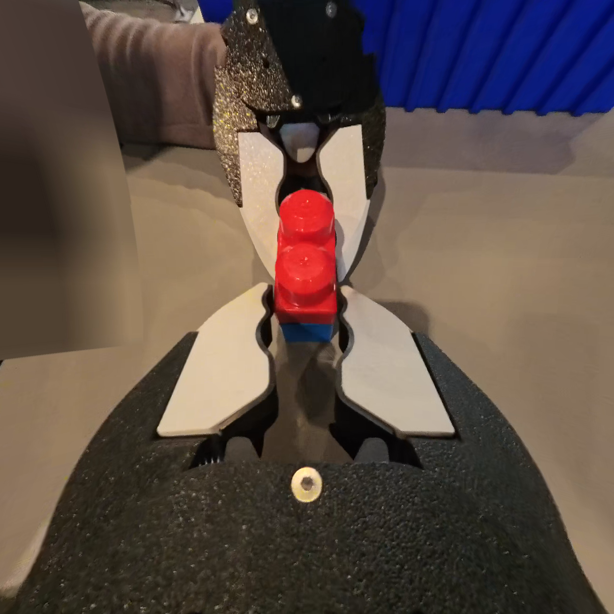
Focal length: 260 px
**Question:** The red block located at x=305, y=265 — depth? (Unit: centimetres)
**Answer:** 11.1

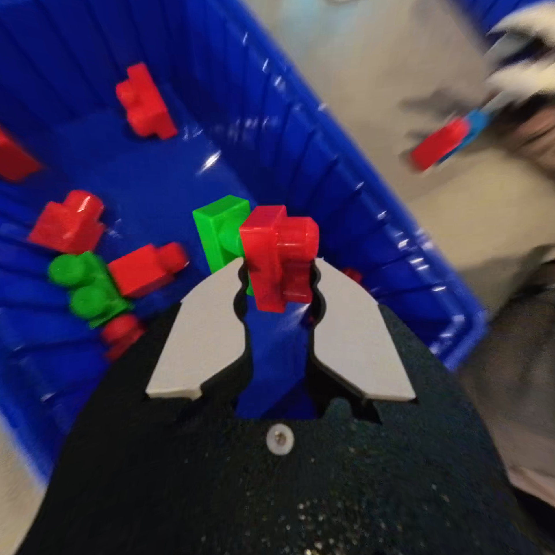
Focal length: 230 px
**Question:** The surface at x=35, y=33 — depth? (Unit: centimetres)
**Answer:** 18.6

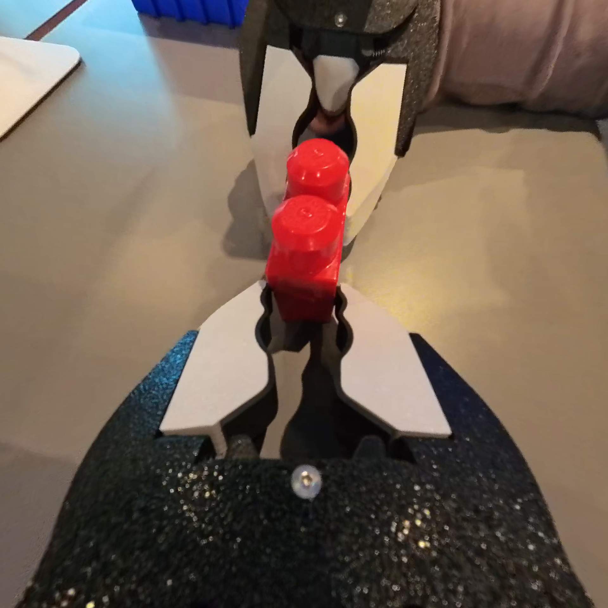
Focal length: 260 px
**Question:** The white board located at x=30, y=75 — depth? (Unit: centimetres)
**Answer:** 25.7

